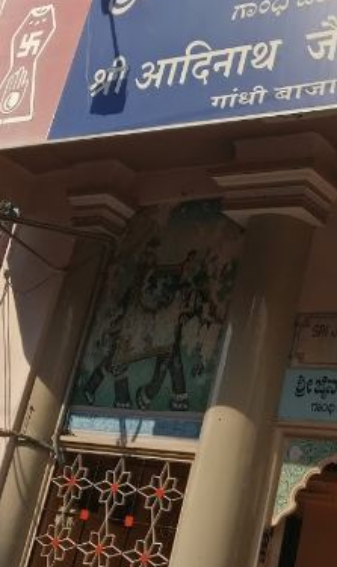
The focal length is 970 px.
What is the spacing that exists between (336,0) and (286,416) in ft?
8.25

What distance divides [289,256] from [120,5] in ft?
6.91

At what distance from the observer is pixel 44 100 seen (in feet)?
22.1

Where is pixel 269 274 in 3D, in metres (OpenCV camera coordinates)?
(0.65, -0.06, 6.19)

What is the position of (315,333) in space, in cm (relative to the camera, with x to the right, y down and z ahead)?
(92, 31, 614)

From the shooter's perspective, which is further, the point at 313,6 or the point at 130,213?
the point at 130,213

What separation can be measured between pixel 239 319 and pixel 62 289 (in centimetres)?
184

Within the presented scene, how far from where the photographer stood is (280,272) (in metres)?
6.19

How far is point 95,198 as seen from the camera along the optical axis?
7229 mm

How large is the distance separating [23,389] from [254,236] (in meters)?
2.14

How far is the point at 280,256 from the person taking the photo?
621cm

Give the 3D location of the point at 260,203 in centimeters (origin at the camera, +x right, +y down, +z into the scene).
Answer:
(59, -51, 620)

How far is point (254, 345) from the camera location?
240 inches

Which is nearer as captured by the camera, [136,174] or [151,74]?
[151,74]

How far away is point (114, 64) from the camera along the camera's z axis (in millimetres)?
6396

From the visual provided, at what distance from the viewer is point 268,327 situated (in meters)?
6.12

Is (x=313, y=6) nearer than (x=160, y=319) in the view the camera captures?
Yes

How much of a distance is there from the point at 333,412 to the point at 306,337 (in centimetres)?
55

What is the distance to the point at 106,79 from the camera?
20.9 ft

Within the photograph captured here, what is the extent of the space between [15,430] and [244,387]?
6.46 ft

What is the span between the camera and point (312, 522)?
8.03 meters
